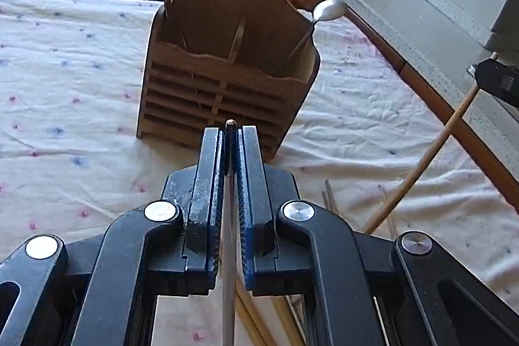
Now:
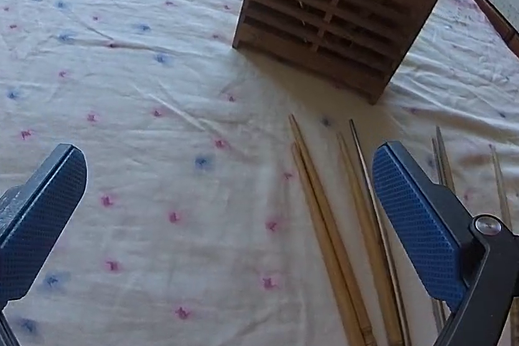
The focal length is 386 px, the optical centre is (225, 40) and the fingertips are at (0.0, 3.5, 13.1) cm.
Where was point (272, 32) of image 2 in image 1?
[169, 124]
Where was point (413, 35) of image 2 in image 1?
[292, 115]
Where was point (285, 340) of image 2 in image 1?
out of view
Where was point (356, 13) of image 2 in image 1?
[239, 105]
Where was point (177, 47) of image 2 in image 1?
[88, 147]
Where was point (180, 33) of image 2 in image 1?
[89, 131]
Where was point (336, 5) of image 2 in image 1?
[220, 101]
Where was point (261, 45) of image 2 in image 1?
[162, 134]
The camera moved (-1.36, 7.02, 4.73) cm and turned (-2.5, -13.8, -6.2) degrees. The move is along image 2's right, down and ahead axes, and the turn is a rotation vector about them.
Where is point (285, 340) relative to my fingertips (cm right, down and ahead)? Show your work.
Same point in image 1: out of view, so can't triangulate
Depth by eye ≈ 15.2 cm
Right of the camera ≈ 3.1 cm
Down from the camera ≈ 15.5 cm
Offset = (right, down, depth) - fingertips = (3.1, 15.5, 15.2) - (0.0, 3.5, 13.1) = (3.1, 12.0, 2.1) cm
Is that point where the fingertips would close? no
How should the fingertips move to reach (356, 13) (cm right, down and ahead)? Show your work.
Same point in image 1: (239, 105)
Lens distortion: small
Without the rotation = (239, 105) rotated by (2.5, 13.8, 6.2) degrees = (328, 96)
Shift in y = 96 - 13 = 83 px
Pixels from centre = 96 - 40 = 56 px
Depth = (focal length * move down - pixels from centre * move ahead) / shift = (386 * 7.02 - 56 * 4.73) / 83 = (2709.72 - 264.88) / 83 = 2444.84 / 83 = 29.5 cm
Right of the camera ≈ 10.4 cm
Down from the camera ≈ -2.1 cm
Offset = (right, down, depth) - fingertips = (10.4, -2.1, 29.5) - (0.0, 3.5, 13.1) = (10.4, -5.6, 16.4) cm
Is that point where the fingertips would close? no
